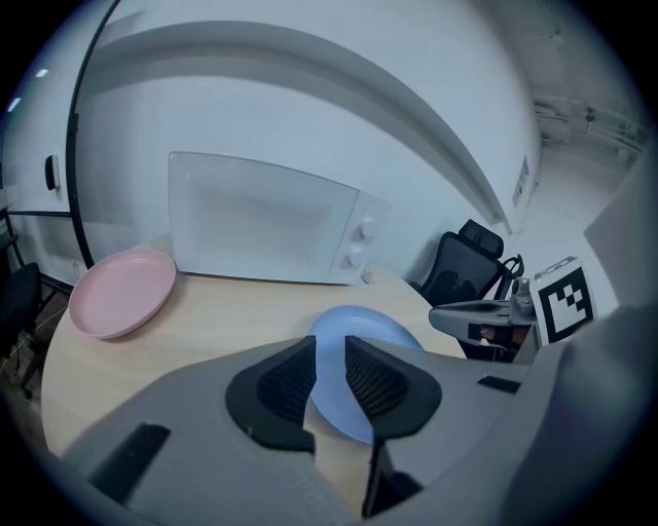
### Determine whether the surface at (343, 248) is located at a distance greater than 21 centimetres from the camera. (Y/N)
Y

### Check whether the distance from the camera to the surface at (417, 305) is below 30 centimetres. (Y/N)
N

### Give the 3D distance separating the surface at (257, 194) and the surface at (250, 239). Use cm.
approx. 8.8 centimetres

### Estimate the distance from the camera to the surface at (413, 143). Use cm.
approx. 63.7 centimetres

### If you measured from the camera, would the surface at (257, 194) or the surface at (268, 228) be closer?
the surface at (257, 194)

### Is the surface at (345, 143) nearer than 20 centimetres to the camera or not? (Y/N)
N

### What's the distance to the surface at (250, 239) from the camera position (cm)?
approx. 28.0 centimetres

